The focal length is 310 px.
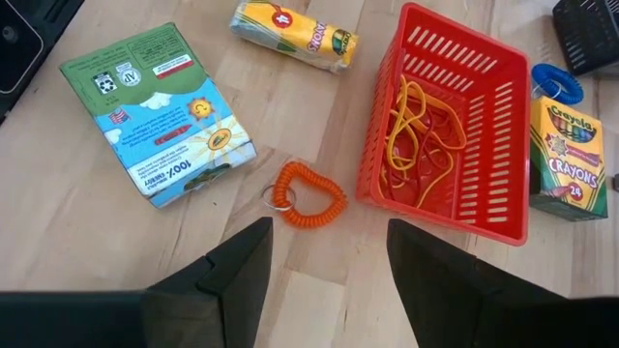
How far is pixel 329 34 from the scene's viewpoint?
0.237 m

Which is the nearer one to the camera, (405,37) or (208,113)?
(208,113)

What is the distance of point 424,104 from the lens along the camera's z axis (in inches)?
10.22

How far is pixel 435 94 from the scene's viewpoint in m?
0.283

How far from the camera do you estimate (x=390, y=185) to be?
242 mm

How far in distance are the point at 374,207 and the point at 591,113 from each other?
28.6 centimetres

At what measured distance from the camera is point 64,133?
201mm

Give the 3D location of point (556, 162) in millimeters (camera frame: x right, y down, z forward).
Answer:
(215, -11, 267)

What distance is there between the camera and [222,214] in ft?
0.701

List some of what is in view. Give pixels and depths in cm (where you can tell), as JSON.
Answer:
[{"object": "small yellow wrapped crayon pack", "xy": [295, 34], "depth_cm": 23.3}, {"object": "orange coiled cord", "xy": [308, 196]}, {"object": "flat green-and-blue printed packet", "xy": [160, 111], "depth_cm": 19.2}, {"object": "red mesh tray", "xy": [454, 120]}, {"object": "yellow-green crayon box", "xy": [573, 159], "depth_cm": 27.4}]

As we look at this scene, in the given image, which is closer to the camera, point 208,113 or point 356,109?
point 208,113

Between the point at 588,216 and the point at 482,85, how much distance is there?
0.147 metres

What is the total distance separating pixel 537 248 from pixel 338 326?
0.195 metres

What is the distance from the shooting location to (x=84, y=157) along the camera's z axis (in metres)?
0.201

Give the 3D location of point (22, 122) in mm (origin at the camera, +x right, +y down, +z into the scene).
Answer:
(-178, -34, 197)

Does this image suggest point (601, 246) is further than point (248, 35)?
Yes

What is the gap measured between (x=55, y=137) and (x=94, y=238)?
7.0 centimetres

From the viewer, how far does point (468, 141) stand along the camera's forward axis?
0.271m
